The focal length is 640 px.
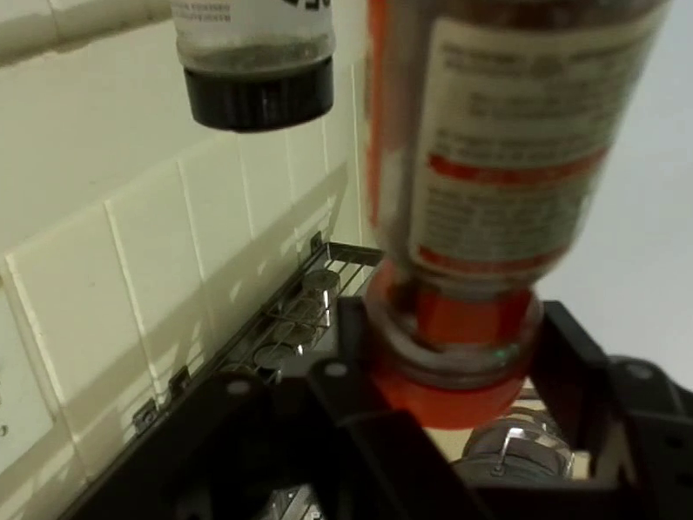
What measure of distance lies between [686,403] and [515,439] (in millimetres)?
735

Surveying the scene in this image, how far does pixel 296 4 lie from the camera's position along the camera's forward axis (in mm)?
241

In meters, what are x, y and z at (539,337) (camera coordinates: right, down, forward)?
(0.047, 0.019, 0.157)

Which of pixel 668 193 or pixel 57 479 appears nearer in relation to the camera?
pixel 57 479

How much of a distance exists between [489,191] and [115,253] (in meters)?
0.387

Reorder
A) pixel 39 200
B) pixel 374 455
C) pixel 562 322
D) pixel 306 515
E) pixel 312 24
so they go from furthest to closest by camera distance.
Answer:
pixel 306 515
pixel 39 200
pixel 312 24
pixel 562 322
pixel 374 455

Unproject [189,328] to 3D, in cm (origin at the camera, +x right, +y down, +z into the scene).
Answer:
(-13.5, 5.9, 54.4)

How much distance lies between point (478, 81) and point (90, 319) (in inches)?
15.78

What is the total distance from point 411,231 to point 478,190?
17 millimetres

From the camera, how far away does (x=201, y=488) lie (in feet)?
0.306

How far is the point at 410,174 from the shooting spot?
0.358 ft

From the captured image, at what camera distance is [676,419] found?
0.339 ft

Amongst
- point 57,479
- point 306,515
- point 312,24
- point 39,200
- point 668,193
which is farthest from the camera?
point 668,193

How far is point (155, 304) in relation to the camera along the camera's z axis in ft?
1.630

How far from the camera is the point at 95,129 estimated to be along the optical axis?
0.397 meters

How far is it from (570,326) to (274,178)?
1.607 feet

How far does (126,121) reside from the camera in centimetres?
41.9

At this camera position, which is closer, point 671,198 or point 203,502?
point 203,502

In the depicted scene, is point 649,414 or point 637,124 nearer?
point 649,414

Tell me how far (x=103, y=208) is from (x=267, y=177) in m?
0.207

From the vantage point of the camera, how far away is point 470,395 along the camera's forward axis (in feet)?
0.471

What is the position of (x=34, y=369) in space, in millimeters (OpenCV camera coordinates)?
(-198, 70, 399)

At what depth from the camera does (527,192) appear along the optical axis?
4.08 inches
